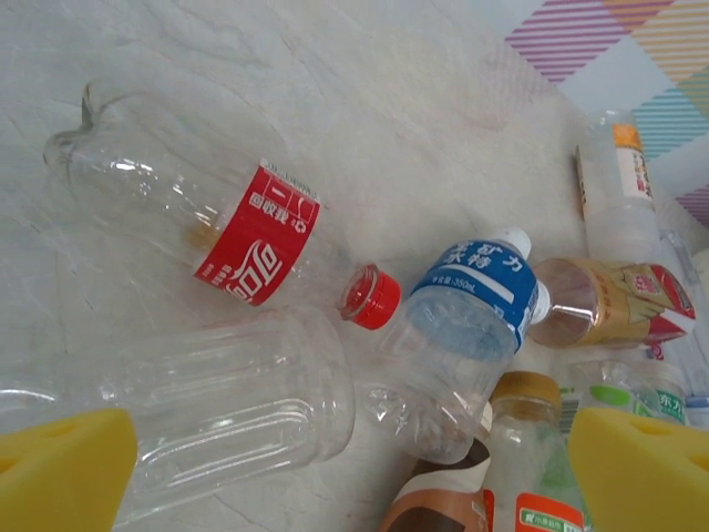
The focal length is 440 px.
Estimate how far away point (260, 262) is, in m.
0.175
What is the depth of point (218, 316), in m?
0.212
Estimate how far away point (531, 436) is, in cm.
25.1
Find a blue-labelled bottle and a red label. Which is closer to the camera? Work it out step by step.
Blue-labelled bottle: pixel (449, 344), depth: about 21.5 cm
Red label: pixel (259, 246), depth: about 17.3 cm
Depths: 17.3 < 21.5
Closer: red label
